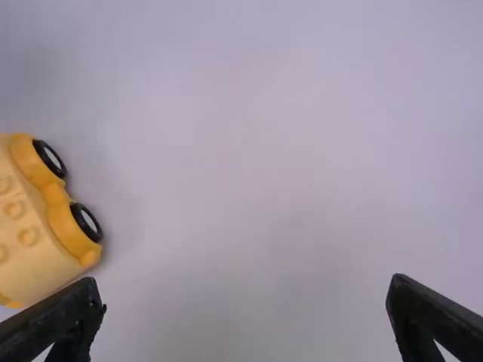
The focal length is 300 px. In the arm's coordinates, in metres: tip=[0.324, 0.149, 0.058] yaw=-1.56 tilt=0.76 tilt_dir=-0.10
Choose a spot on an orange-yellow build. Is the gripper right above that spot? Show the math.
Orange-yellow build: at (46, 250)
Where the gripper would land: (230, 285)
Offset right in the picture ≈ -0.093 m
Offset up in the picture ≈ 0.018 m
Picture right, in the arm's axes = (cos(yaw), sin(yaw)) = (cos(-1.56), sin(-1.56)) = (0.011, -1.000)
Picture up, in the arm's axes = (-sin(yaw), cos(yaw)) = (1.000, 0.011)
Move = offset right · picture right + offset up · picture up = -0.093 · (0.011, -1.000) + 0.018 · (1.000, 0.011) = (0.017, 0.093) m
New position = tip + move = (0.324, 0.149) + (0.017, 0.093) = (0.341, 0.242) m
Length of the move = √(0.017² + 0.093²) = 0.095 m
Lined up (within 0.02 m)? 0.095 ≥ 0.02, so no
